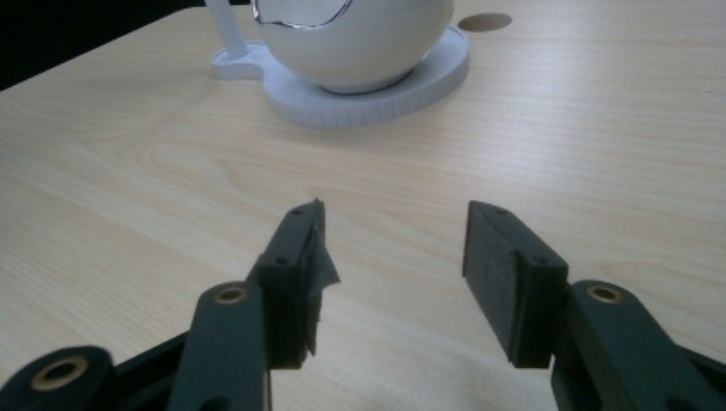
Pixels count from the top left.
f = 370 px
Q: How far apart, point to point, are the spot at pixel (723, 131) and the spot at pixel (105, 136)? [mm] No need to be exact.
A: 424 millimetres
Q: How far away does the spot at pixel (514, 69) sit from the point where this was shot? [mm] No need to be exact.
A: 271 millimetres
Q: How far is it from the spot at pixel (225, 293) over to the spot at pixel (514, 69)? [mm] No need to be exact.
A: 270 millimetres
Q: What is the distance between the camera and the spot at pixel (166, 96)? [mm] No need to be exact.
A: 354 millimetres
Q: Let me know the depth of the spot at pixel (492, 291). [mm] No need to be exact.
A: 88 millimetres
